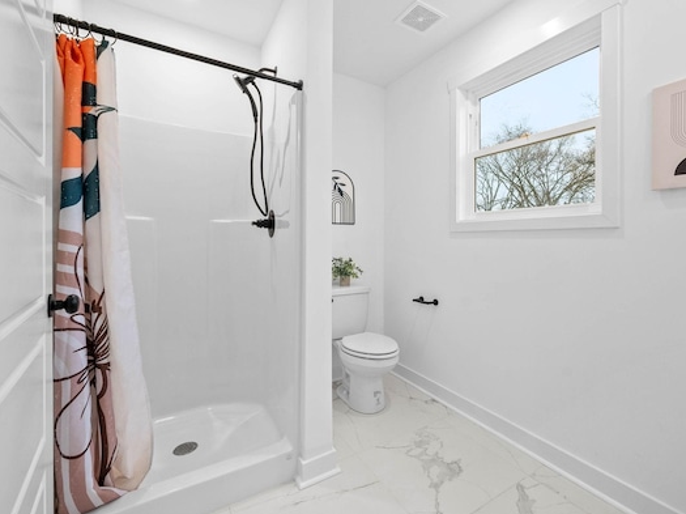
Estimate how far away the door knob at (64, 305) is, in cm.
92.5
